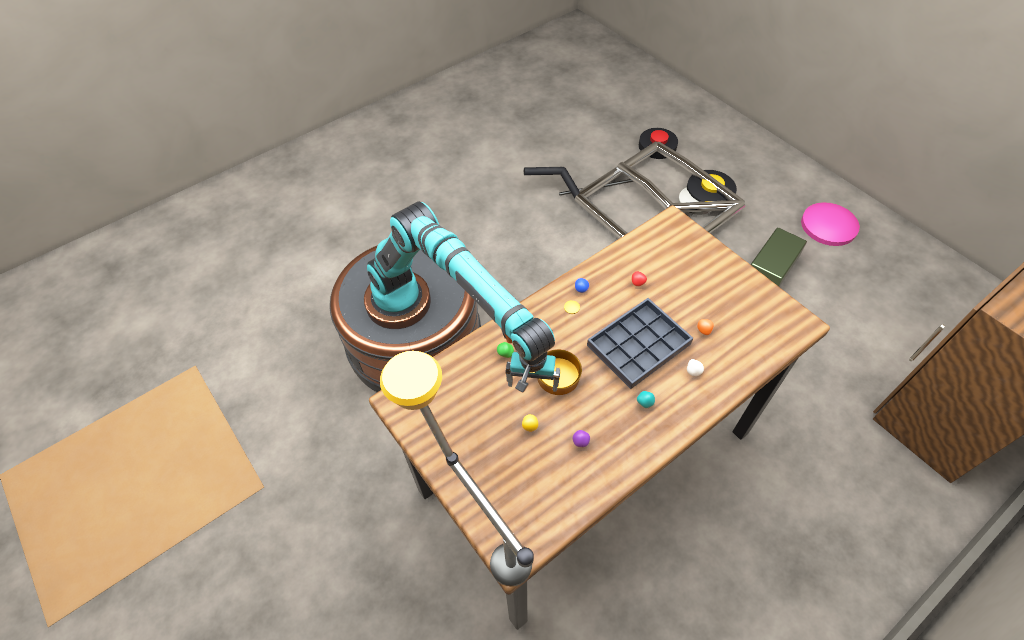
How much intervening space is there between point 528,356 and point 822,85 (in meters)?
2.754

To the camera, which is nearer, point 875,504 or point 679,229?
point 679,229

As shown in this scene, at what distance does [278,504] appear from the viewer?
2.573 m

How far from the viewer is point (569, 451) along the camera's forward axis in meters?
1.824

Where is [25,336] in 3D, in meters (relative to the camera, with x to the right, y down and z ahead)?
(-2.315, 0.079, 3.065)

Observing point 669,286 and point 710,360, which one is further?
point 669,286

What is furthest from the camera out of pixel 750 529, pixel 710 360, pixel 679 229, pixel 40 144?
pixel 40 144

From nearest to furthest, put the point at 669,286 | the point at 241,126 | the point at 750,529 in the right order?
the point at 669,286 < the point at 750,529 < the point at 241,126

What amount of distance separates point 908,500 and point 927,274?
1.226m

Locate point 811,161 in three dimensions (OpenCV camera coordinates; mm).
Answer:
(1691, -895, 3636)

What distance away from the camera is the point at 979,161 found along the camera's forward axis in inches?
115.30

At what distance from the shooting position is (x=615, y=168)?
3527 millimetres

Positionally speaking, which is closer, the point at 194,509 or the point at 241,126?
the point at 194,509

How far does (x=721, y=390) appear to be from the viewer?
1924mm

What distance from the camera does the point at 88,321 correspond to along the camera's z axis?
310.7cm

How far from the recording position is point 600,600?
234.4 cm

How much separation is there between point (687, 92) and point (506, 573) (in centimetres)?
334.3

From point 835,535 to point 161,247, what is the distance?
3419 mm

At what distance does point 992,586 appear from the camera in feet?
6.828

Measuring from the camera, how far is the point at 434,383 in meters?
1.376

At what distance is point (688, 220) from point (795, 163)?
170.9 cm

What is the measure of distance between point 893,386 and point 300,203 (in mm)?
3061

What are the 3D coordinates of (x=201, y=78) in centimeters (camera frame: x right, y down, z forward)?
(-157.6, -122.6, 326.9)
